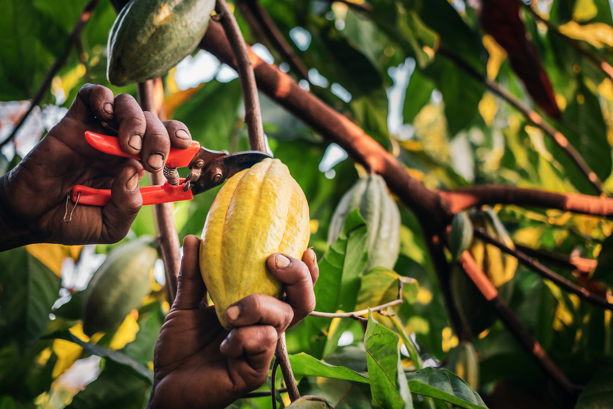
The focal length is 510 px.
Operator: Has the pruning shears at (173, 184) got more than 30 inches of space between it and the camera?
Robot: Nope.
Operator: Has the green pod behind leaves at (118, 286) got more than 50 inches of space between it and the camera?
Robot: Nope.
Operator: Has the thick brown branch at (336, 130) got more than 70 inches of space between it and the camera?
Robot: Nope.
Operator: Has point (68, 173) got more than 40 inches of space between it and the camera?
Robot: Nope.
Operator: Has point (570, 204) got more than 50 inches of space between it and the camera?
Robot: Nope.
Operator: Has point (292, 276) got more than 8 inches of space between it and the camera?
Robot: Yep.
